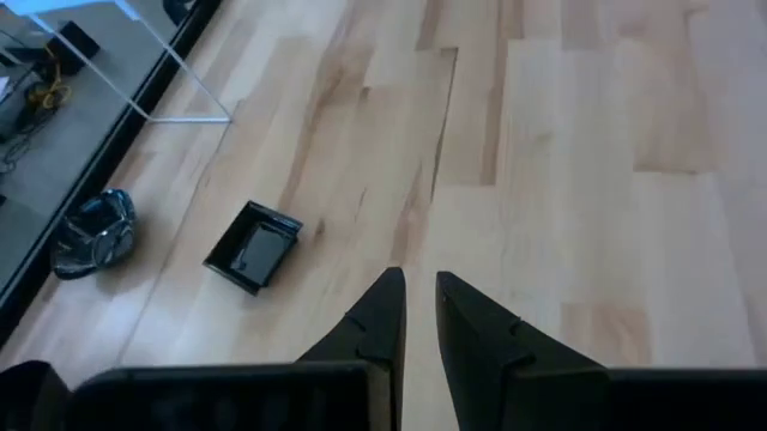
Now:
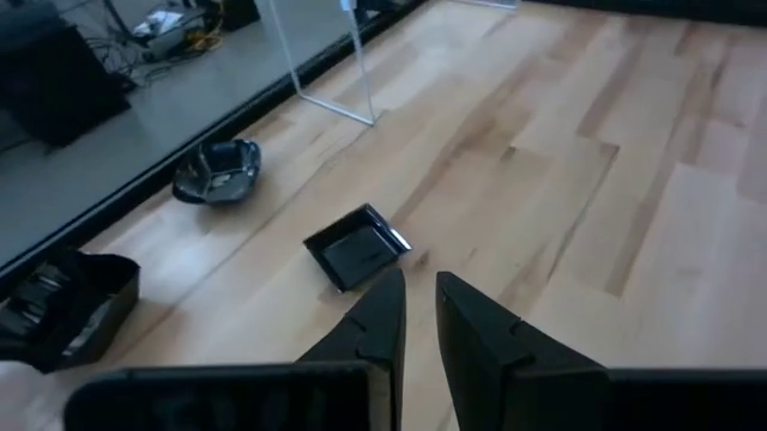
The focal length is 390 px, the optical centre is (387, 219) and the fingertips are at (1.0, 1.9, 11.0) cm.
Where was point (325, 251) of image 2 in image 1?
[229, 262]
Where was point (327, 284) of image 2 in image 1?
[243, 291]
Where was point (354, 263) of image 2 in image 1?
[260, 261]
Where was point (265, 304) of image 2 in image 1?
[195, 335]
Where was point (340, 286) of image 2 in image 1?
[252, 288]
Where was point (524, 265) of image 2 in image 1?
[408, 193]
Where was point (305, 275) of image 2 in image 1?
[220, 292]
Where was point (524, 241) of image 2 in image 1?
[401, 171]
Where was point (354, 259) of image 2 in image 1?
[259, 257]
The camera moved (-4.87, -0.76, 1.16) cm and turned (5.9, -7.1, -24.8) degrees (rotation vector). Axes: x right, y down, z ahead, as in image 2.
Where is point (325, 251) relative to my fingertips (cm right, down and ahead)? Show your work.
Match in image 1: (229, 262)
Lens distortion: small
With the camera's turn undone = (229, 262) rotated by (-5.9, 7.1, 24.8) degrees = (269, 241)
Parallax in x = 269 − 325 = -56 px
Pixels from centre = 269 − 387 = -118 px
Depth = (focal length × move right − pixels from centre × move ahead) ÷ parallax = (390 × (-4.87) − (-118) × 1.16) ÷ (-56) = (-1899.3 − (-136.88)) ÷ (-56) = -1762.42 ÷ (-56) = 31.5 cm
Right of the camera = (x − centre x) × depth ÷ focal length = (325 − 387) × 31.5 ÷ 390 = -5.0 cm
Down from the camera = (y − centre y) × depth ÷ focal length = (251 − 219) × 31.5 ÷ 390 = 2.6 cm
Offset = (right, down, depth) − fingertips = (-5.0, 2.6, 31.5) − (1.0, 1.9, 11.0) = (-6.0, 0.7, 20.5) cm
Between the fingers? no
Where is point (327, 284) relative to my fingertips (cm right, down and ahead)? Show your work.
Match in image 1: (243, 291)
Lens distortion: small
With the camera's turn undone = (243, 291) rotated by (-5.9, 7.1, 24.8) degrees = (268, 272)
Parallax in x = 268 − 327 = -59 px
Pixels from centre = 268 − 387 = -119 px
Depth = (focal length × move right − pixels from centre × move ahead) ÷ parallax = (390 × (-4.87) − (-119) × 1.16) ÷ (-59) = (-1899.3 − (-138.04)) ÷ (-59) = -1761.26 ÷ (-59) = 29.9 cm
Right of the camera = (x − centre x) × depth ÷ focal length = (327 − 387) × 29.9 ÷ 390 = -4.6 cm
Down from the camera = (y − centre y) × depth ÷ focal length = (284 − 219) × 29.9 ÷ 390 = 5.0 cm
Offset = (right, down, depth) − fingertips = (-4.6, 5.0, 29.9) − (1.0, 1.9, 11.0) = (-5.6, 3.1, 18.9) cm
Between the fingers? no
